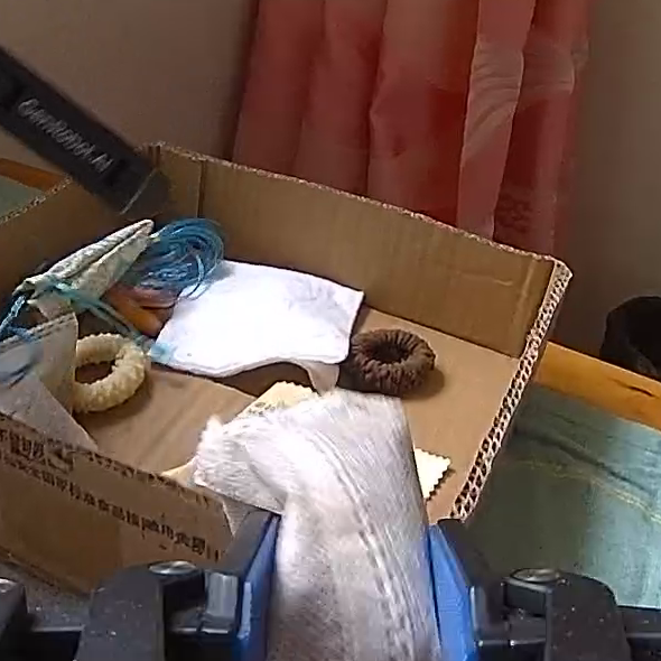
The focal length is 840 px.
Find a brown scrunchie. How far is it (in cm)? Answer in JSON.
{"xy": [393, 364], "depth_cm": 41.8}
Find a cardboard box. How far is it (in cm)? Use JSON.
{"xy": [76, 515], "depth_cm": 26.1}
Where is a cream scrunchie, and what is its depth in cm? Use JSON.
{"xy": [113, 348], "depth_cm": 36.9}
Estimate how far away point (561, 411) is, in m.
0.432
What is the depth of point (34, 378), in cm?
31.8
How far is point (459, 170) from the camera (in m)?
0.874
